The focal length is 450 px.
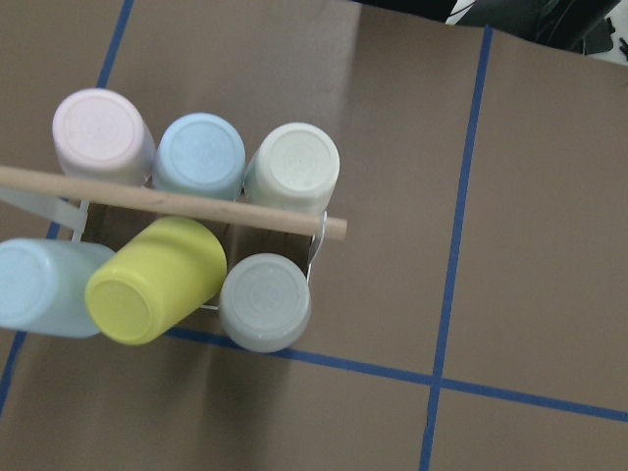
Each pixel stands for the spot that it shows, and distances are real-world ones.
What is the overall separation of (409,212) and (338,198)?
7.7cm

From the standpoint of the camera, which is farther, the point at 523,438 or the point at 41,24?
the point at 41,24

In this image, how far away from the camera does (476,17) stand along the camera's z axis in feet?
1.982

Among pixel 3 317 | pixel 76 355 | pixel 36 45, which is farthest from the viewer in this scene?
pixel 36 45

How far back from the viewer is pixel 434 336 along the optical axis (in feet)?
1.504

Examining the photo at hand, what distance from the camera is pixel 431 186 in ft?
1.599

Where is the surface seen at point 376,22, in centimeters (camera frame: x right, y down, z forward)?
(7.0, -24.1, 51.6)

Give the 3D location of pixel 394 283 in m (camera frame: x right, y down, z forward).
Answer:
(0.082, 0.050, 0.465)

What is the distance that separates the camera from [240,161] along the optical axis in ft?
1.029

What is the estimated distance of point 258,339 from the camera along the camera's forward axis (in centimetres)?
29.0

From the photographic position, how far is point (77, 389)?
1.383 ft

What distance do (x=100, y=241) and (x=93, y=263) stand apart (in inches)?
5.38

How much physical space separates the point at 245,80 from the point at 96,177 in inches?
9.20

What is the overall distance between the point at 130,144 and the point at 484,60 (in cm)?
40.4

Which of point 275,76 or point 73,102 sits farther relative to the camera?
point 275,76

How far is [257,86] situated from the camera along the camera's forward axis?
0.490 m

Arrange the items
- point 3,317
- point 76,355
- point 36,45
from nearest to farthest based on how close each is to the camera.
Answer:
point 3,317 → point 76,355 → point 36,45

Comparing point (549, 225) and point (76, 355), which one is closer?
point (76, 355)

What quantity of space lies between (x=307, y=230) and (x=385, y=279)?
0.200m

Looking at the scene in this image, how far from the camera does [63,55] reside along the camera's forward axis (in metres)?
0.478

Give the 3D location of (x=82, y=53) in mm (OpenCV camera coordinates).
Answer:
(-246, -192, 480)

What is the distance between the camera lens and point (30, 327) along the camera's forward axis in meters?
0.293

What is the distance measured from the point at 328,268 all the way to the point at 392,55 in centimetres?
25.2
